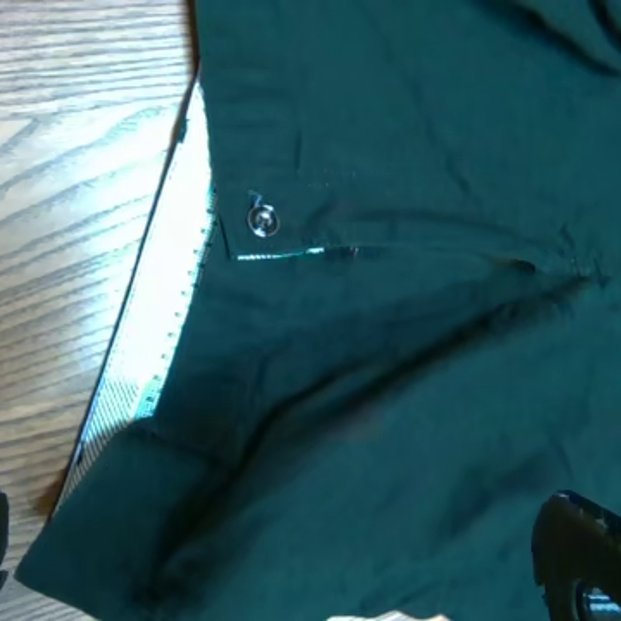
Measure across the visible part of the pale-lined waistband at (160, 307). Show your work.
Real size ≈ 2.8 cm
Edges: (126, 296), (185, 315)
Size in pixels = sqrt((185 - 126)^2 + (315 - 296)^2) = 62 px
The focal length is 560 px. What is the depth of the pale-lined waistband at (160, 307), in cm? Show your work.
Distance = focal length * real size / size in pixels = 560 * 2.8 / 62 = 25.3 cm
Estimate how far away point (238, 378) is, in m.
0.268
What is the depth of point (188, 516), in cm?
25.3
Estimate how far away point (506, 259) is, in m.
0.311
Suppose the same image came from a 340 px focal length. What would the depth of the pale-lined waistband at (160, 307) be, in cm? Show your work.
Distance = focal length * real size / size in pixels = 340 * 2.8 / 62 = 15.4 cm
